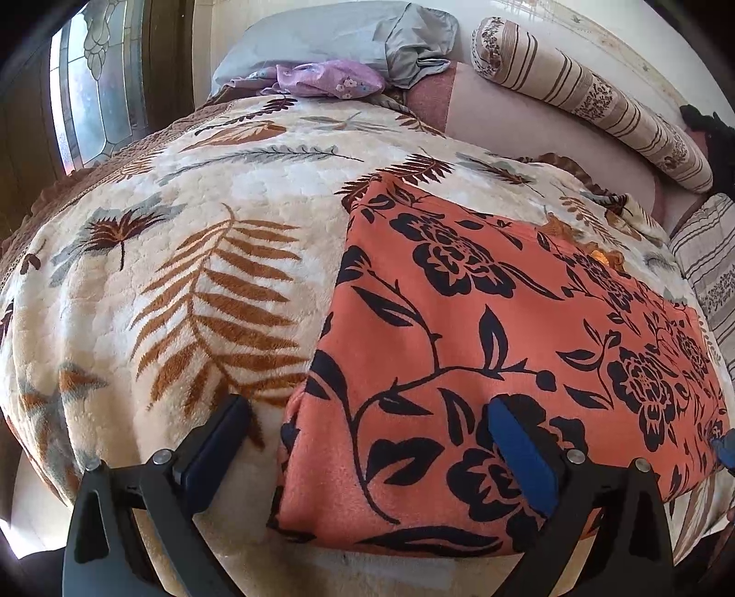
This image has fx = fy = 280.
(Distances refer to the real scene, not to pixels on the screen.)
Between the spot at (426,368) and the spot at (380,459), the distance is four centimetres.
From the viewpoint of this photo, the spot at (426,368) is ten centimetres away.
The Euclidean distance from the spot at (508,415) to the spot at (567,267) measures sixteen centimetres.
The picture puts the spot at (567,267) at a depth of eighteen centimetres.
The picture puts the spot at (380,459) at a depth of eight centimetres.
The distance from the camera to the spot at (164,497) is five centimetres.
The spot at (508,415) sits eight centimetres from the camera.
The spot at (565,400) and the spot at (605,262) differ in depth, and the closer of them is the spot at (565,400).
